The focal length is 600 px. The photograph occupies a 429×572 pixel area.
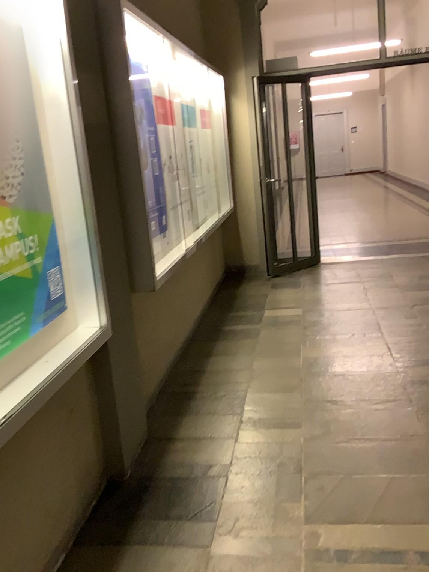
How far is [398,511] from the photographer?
7.67 ft

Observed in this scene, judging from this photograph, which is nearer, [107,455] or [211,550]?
[211,550]

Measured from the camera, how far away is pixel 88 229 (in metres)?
2.37

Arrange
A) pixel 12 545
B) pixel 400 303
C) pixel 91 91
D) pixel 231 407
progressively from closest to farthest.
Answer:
pixel 12 545, pixel 91 91, pixel 231 407, pixel 400 303

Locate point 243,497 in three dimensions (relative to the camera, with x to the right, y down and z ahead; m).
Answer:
(0.12, 0.88, 2.53)

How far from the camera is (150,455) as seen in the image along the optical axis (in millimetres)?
2969

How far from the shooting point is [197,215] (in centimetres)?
485

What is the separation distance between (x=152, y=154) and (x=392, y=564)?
2668 mm

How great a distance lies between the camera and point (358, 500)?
7.99ft

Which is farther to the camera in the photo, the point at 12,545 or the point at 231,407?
the point at 231,407

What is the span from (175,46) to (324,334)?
99.5 inches

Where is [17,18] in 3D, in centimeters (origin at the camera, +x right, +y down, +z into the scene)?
(-68, -92, 202)

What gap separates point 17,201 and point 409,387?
2.44 metres

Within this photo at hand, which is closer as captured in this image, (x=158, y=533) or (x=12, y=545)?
(x=12, y=545)

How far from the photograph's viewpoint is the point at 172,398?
3.62 m

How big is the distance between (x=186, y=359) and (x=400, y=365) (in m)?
1.44

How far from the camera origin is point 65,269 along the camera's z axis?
7.62 feet

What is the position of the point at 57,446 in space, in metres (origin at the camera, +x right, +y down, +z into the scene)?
(-0.59, 0.60, 2.25)

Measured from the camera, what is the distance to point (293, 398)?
3440mm

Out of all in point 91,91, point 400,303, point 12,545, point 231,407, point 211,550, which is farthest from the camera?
point 400,303

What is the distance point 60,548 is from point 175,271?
220cm

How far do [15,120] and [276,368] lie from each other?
249 centimetres

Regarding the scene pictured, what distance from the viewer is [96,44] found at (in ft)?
8.73
